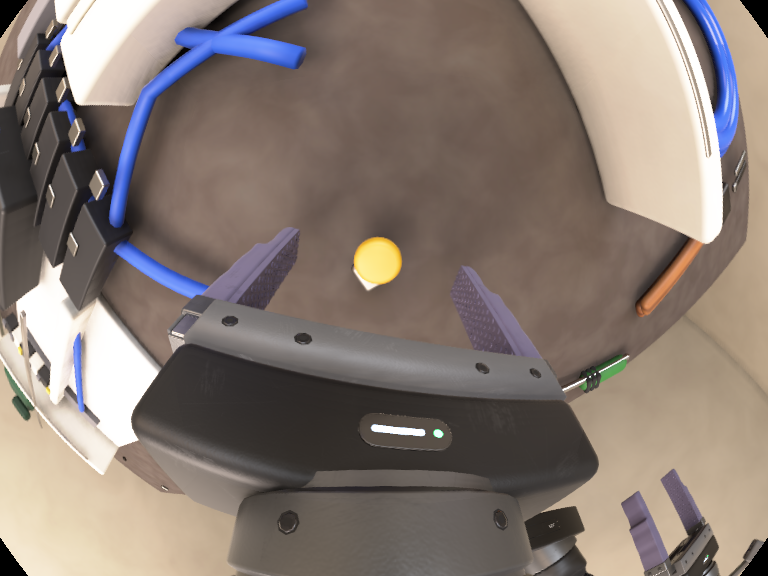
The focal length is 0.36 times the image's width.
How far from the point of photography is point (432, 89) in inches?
6.17

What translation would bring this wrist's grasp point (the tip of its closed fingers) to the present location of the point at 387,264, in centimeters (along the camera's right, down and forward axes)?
(0.6, 0.2, -0.5)

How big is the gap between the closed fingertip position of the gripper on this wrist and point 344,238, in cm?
4.0

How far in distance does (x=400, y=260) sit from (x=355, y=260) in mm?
30

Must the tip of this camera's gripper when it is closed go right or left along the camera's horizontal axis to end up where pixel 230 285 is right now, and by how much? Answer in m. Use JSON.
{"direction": "left", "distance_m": 0.056}

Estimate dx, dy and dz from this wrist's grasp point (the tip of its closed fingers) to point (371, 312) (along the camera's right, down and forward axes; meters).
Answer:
(-0.007, 0.038, 0.051)

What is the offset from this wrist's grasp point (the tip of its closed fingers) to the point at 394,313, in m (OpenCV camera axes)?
(0.013, 0.039, 0.052)

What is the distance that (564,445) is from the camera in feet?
0.165

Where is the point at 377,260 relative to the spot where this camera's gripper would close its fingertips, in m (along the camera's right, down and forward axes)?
(-0.001, -0.001, -0.006)

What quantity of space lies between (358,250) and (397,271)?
0.029 meters

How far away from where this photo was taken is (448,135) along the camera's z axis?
0.565 ft

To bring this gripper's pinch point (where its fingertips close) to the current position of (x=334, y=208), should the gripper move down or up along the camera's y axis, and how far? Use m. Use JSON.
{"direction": "up", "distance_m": 0.041}

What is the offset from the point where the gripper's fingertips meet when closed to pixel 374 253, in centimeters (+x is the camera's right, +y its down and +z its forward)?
(-0.3, -0.5, -0.9)

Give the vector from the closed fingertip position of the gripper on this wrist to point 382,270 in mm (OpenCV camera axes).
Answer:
(3, 6, -3)

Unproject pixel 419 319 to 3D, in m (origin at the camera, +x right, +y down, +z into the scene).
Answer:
(0.031, 0.028, 0.240)

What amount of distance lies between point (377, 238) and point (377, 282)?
0.030 meters

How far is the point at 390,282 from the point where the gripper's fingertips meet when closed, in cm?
4.2

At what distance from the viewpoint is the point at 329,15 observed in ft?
0.415

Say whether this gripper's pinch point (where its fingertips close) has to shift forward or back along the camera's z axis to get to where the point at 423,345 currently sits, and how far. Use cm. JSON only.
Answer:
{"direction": "back", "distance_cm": 10.7}

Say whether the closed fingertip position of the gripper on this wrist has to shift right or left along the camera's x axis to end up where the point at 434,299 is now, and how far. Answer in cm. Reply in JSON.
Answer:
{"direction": "right", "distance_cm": 4.6}
